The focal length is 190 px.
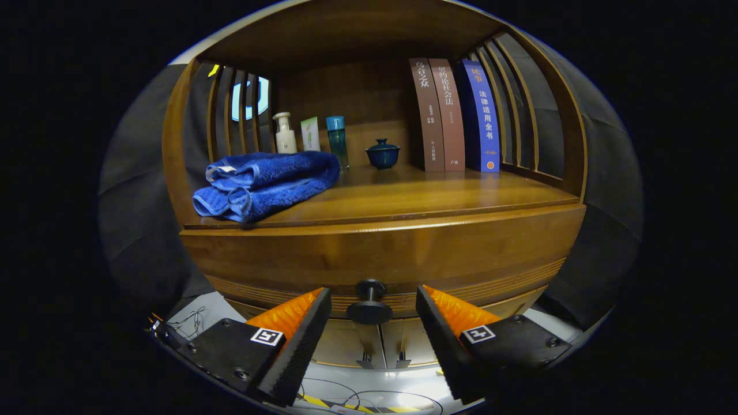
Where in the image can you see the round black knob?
(369, 301)

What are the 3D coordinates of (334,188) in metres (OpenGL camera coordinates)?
(-0.054, 0.043, -0.258)

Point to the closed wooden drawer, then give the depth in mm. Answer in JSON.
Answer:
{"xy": [380, 253], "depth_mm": 142}

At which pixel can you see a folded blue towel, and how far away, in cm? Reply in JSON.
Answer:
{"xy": [266, 184], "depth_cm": 18.6}

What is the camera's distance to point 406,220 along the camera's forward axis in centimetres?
14.4

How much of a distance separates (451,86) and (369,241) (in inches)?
13.02

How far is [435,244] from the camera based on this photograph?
137 millimetres

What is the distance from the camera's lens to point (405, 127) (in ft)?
1.43

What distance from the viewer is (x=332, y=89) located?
39.8 centimetres

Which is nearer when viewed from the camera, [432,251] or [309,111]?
[432,251]

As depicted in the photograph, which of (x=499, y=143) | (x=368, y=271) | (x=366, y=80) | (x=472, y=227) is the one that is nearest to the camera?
(x=472, y=227)

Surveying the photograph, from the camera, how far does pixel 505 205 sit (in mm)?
138

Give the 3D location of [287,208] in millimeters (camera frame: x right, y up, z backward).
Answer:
(-93, 9, -191)

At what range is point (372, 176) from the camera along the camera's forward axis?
318 millimetres

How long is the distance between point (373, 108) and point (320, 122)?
0.499ft

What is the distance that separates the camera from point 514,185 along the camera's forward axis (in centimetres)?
19.2

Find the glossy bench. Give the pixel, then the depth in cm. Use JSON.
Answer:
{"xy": [426, 193], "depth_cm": 19.5}

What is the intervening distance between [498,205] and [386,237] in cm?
10.5

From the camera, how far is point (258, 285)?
0.17 m

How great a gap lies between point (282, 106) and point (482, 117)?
0.52 meters

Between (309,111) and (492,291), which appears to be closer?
(492,291)
